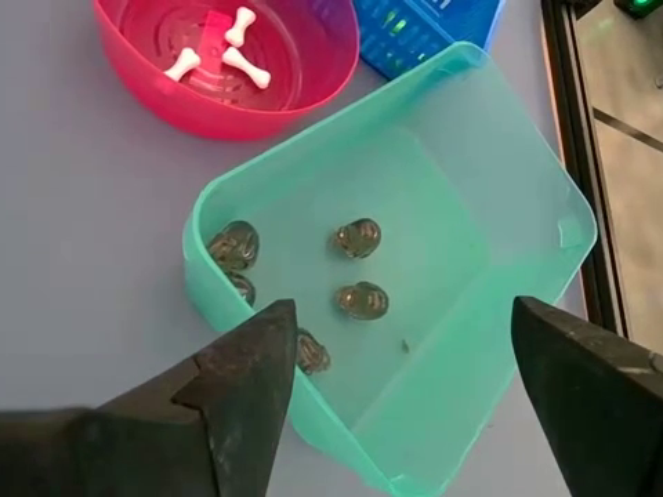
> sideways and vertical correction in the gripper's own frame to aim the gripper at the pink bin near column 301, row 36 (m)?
0.042 meters left, then 0.078 meters up.
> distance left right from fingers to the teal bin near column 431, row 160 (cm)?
3.5 centimeters right.
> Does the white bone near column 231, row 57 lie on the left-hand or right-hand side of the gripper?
Left.
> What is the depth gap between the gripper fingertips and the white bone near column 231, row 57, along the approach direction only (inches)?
5.6 inches.
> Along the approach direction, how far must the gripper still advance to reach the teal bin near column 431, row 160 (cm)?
19.0 centimeters.
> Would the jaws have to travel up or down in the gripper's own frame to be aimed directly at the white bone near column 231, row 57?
Up.
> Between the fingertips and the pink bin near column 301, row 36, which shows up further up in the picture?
The pink bin near column 301, row 36.
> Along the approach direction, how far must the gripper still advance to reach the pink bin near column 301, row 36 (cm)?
17.3 centimeters.
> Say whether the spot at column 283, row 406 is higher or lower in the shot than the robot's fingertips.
Lower.
